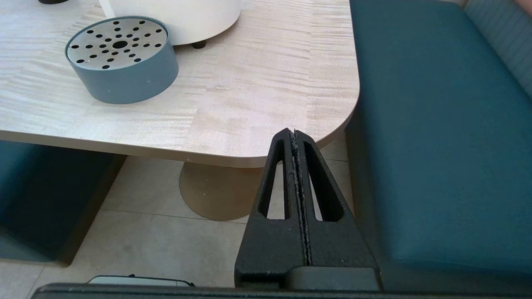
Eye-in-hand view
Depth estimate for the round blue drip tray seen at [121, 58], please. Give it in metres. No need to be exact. It's roughly 0.31 m from the lens.
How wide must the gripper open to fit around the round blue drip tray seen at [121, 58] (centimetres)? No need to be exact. 11 cm or so.
